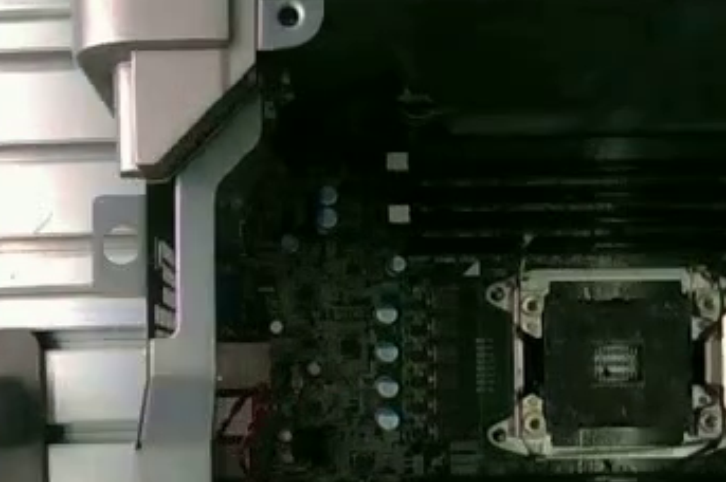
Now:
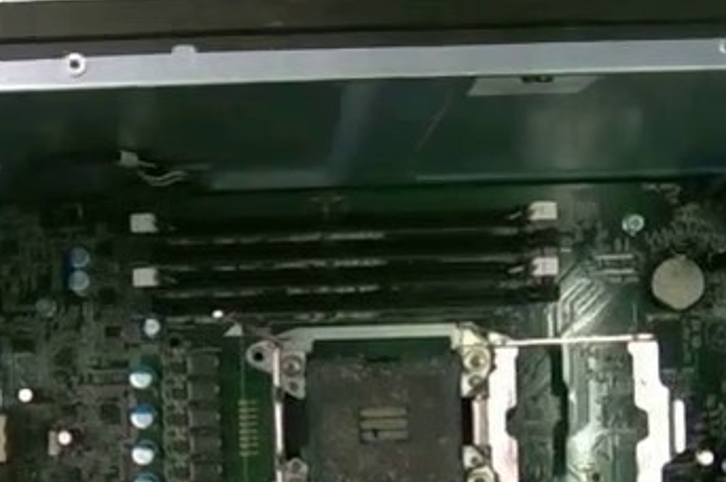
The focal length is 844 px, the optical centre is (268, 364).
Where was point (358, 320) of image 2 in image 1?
[592, 263]
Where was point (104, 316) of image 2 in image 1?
[346, 253]
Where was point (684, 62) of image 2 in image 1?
out of view
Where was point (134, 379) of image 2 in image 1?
[380, 315]
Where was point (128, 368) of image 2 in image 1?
[370, 305]
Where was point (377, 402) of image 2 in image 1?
[611, 342]
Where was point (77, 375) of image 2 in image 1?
[319, 310]
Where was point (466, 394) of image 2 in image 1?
[697, 336]
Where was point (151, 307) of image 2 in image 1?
[393, 246]
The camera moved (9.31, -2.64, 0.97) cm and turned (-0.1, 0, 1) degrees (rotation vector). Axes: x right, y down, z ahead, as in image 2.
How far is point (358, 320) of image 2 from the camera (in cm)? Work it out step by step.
Same point in image 1: (592, 263)
Lens distortion: small
Without the rotation = (592, 263) rotated by (0.1, 0, -1) degrees = (590, 256)
Shift in x = 590 − 358 = 232 px
Pixels from centre = 590 − 268 = 322 px
Depth = (focal length × move right − pixels from centre × move ahead) ÷ shift = (844 × 9.31 − 322 × 0.97) ÷ 232 = (7857.64 − 312.34) ÷ 232 = 7545.3 ÷ 232 = 32.5 cm
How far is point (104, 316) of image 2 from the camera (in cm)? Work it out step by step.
Same point in image 1: (346, 253)
Lens distortion: small
Without the rotation = (346, 253) rotated by (0.1, 0, -1) degrees = (344, 250)
Shift in x = 344 − 104 = 240 px
Pixels from centre = 344 − 268 = 76 px
Depth = (focal length × move right − pixels from centre × move ahead) ÷ shift = (844 × 9.31 − 76 × 0.97) ÷ 240 = (7857.64 − 73.72) ÷ 240 = 7783.92 ÷ 240 = 32.4 cm
